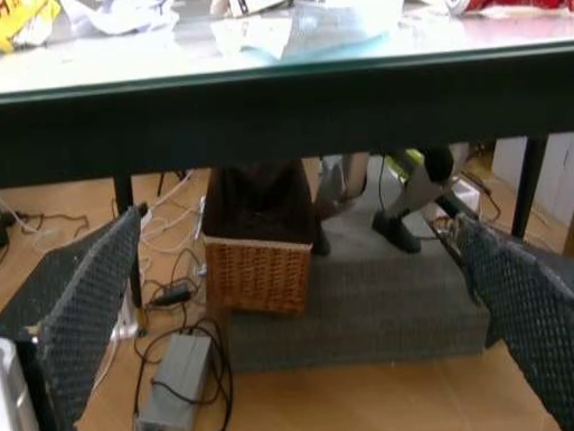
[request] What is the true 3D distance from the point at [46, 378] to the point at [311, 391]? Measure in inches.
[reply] 41.3 in.
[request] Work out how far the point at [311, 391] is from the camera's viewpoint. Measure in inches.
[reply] 41.3 in.
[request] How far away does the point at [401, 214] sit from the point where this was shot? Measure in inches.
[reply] 52.9 in.
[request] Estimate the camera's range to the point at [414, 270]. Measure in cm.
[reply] 126.1 cm.
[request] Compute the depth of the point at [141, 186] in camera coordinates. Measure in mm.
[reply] 2043 mm.
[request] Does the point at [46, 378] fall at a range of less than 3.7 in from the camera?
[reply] Yep.
